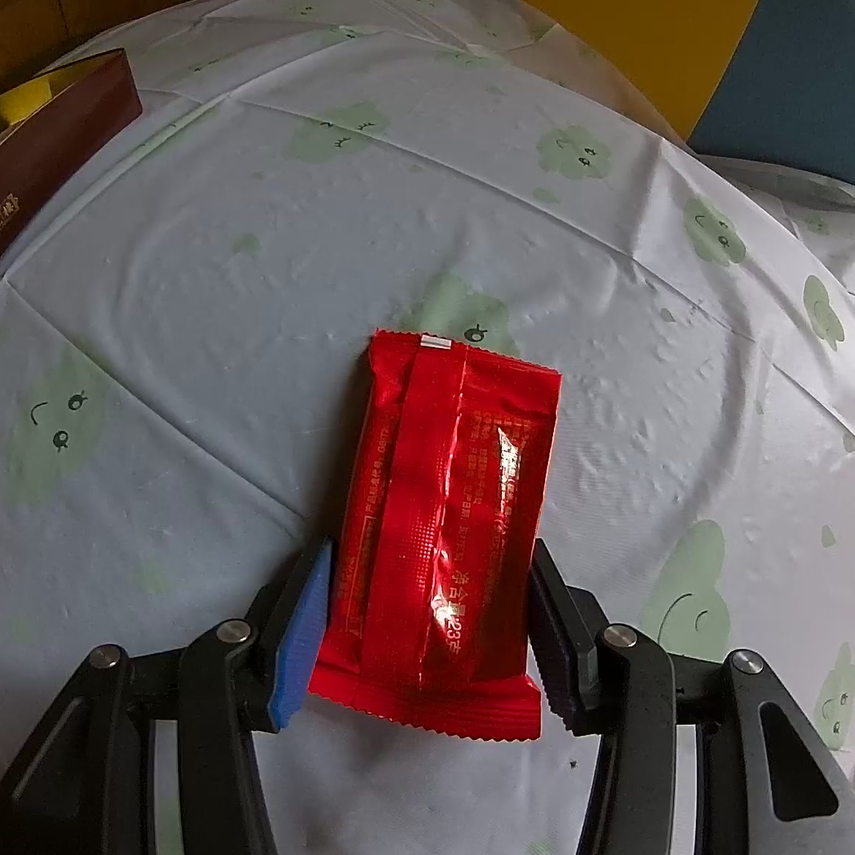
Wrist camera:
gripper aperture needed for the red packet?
Something like 4.9 centimeters.

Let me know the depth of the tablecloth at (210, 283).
It's roughly 15.1 centimeters from the lens.

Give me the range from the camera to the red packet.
The red packet sits about 11.2 centimeters away.

